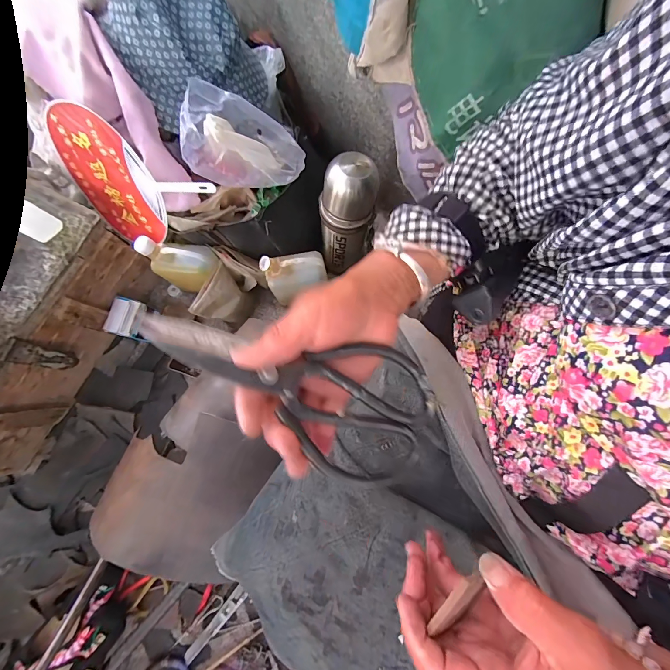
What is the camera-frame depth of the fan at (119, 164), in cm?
52.3
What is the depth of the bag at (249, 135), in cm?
49.4
